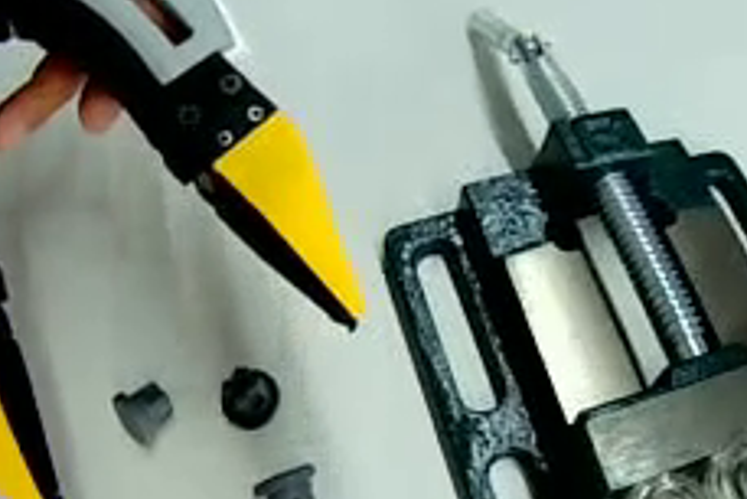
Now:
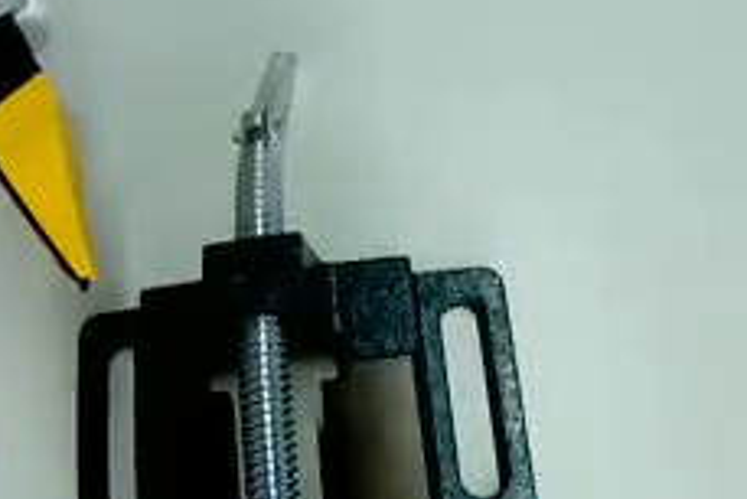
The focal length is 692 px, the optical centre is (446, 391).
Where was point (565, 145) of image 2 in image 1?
[724, 66]
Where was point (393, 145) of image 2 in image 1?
[600, 76]
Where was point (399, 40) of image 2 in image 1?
[564, 2]
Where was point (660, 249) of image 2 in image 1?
out of view
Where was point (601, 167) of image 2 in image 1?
out of view
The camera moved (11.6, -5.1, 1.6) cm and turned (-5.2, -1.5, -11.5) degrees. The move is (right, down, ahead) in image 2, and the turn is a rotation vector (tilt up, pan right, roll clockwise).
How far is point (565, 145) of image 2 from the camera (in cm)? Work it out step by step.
Same point in image 1: (724, 66)
Lens distortion: too large to triangulate
Depth by eye ≈ 23.0 cm
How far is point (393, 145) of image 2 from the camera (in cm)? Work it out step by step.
Same point in image 1: (600, 76)
Lens distortion: too large to triangulate
Depth by eye ≈ 22.9 cm
